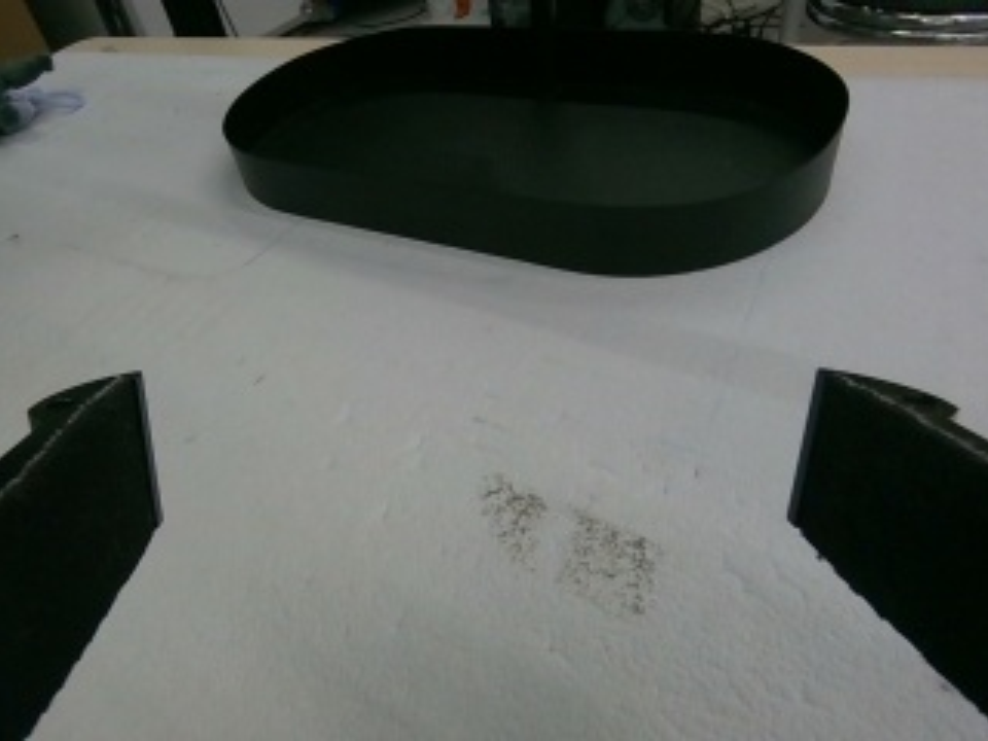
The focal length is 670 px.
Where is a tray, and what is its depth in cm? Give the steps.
Pixel: (606, 152)
Endpoints: (232, 145), (834, 156)
Apparent span = √((834 - 232)² + (156 - 145)²) = 602 px
Actual span ≈ 28.3 cm
Depth = focal length · actual span / apparent span = 670 · 28.3 / 602 = 31.5 cm
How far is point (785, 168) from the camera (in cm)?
27.7
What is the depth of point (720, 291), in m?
0.233
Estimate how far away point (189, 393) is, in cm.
24.9
